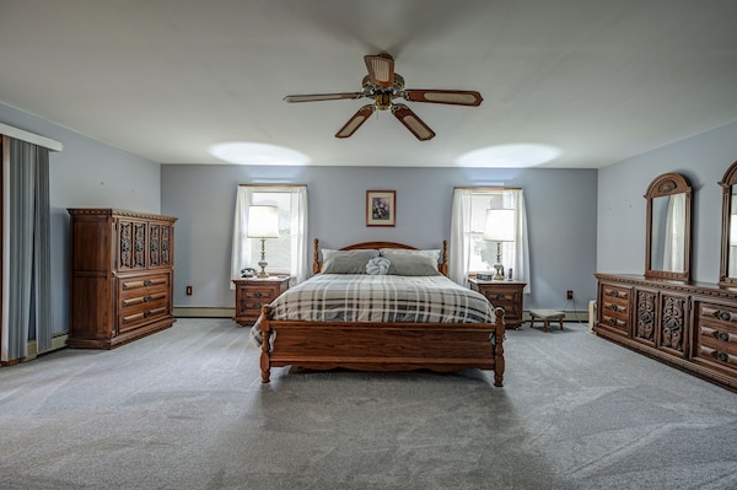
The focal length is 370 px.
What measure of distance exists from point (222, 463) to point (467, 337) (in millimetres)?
1966

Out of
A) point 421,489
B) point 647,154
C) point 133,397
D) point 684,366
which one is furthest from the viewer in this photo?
point 647,154

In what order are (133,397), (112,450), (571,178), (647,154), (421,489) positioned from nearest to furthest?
(421,489)
(112,450)
(133,397)
(647,154)
(571,178)

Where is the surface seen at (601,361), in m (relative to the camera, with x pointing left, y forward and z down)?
(-2.32, 3.66, 1.16)

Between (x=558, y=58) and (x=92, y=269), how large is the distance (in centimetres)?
477

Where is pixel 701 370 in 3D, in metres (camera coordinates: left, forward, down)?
(-2.87, 3.14, 1.08)

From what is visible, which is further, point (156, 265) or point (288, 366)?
point (156, 265)

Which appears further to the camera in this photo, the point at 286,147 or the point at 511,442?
the point at 286,147

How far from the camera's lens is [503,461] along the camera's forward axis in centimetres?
196

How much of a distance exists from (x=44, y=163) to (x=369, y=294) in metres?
3.44

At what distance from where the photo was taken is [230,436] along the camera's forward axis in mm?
2221

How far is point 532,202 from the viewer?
563 centimetres

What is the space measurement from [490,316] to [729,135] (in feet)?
9.63

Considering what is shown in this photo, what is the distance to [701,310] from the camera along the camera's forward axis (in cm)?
320

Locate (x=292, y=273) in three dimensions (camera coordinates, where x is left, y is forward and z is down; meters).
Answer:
(1.13, 5.62, 0.43)

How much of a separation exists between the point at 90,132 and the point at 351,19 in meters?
3.70

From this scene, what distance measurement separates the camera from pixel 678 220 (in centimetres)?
403

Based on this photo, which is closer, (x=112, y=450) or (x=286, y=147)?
(x=112, y=450)

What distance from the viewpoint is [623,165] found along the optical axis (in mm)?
5035

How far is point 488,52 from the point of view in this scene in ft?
7.46

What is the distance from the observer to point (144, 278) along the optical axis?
4601 millimetres

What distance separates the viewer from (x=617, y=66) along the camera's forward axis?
240 centimetres

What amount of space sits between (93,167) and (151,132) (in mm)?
1063
